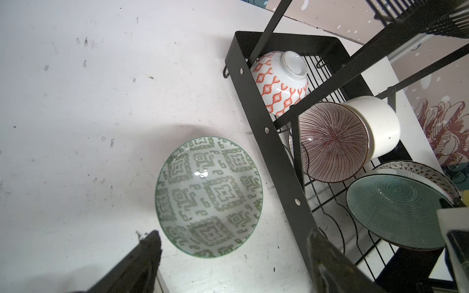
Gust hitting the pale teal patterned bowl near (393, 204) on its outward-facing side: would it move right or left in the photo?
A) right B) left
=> B
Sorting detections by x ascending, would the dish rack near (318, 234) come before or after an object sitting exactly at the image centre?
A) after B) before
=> A
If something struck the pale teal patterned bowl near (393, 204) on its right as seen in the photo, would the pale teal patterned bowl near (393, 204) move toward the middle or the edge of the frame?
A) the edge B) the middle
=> B
